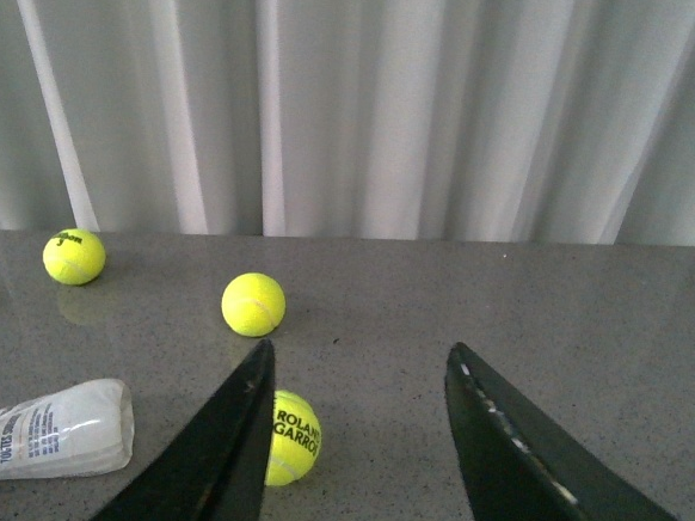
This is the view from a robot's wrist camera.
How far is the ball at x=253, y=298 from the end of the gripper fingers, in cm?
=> roughly 39.4 cm
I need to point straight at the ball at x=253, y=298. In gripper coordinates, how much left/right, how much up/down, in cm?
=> left by 7.0 cm, down by 21.9 cm
